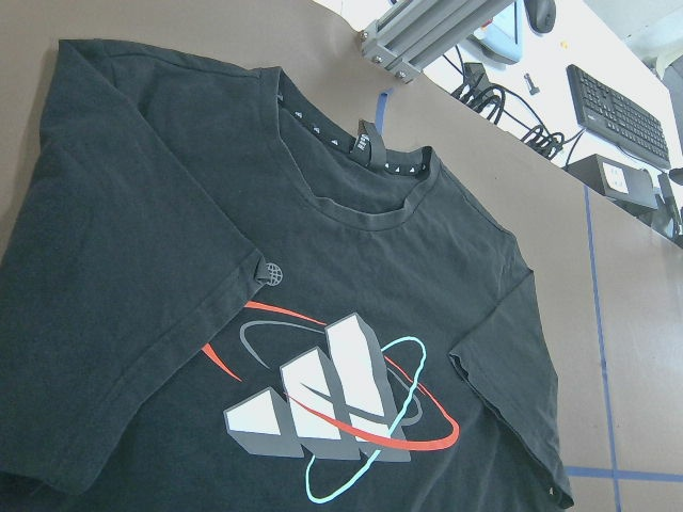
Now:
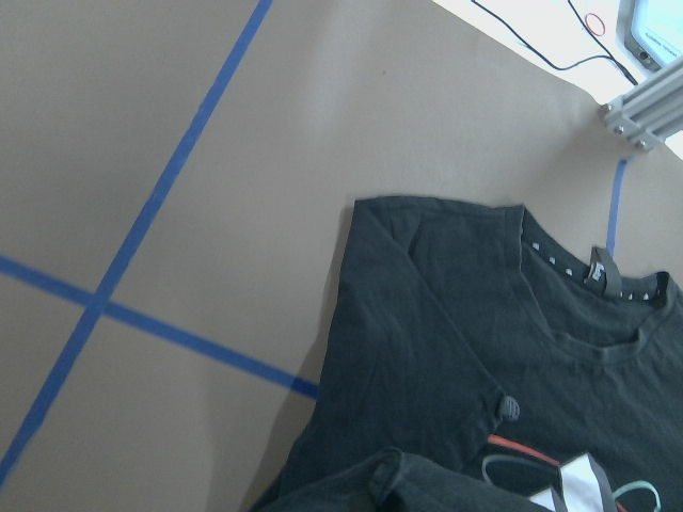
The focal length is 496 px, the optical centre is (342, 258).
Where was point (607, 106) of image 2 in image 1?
[363, 33]
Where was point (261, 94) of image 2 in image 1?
out of view
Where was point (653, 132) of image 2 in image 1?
[410, 62]
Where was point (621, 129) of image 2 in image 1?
[379, 59]
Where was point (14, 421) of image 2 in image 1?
out of view
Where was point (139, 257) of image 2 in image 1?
out of view
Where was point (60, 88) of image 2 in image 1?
out of view
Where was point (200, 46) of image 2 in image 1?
out of view
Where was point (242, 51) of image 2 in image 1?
out of view
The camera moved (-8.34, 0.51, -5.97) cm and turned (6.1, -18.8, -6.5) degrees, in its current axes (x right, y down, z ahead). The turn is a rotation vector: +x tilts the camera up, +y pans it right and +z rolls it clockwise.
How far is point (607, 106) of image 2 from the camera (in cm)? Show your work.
Match in image 1: (363, 33)
Lens distortion: small
With the camera's turn undone = (363, 33) rotated by (-6.1, 18.8, 6.5) degrees = (554, 93)
Parallax in x = 554 - 607 = -53 px
Pixels from centre = 554 - 342 = 212 px
Depth = (focal length * move right - pixels from centre * move ahead) / parallax = (496 * (-8.34) - 212 * (-5.97)) / (-53) = (-4136.64 - (-1265.64)) / (-53) = -2871 / (-53) = 54.2 cm
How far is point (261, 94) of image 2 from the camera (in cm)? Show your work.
Match in image 1: out of view, so can't triangulate
Estimated depth ~ 40.6 cm
